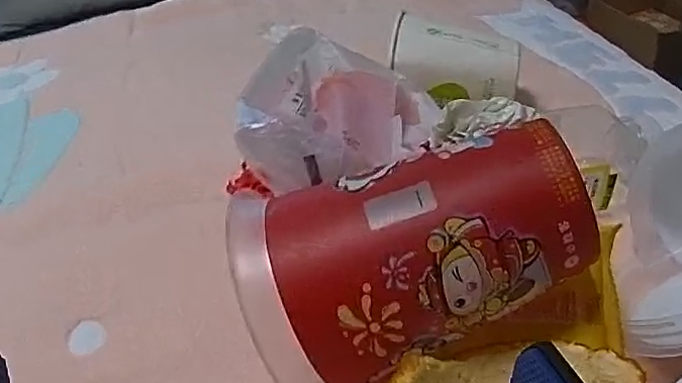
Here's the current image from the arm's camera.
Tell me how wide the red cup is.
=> around 6.4 centimeters
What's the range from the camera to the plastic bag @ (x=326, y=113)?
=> around 29.5 centimeters
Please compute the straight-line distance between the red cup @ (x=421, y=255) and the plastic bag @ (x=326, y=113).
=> around 12.3 centimeters
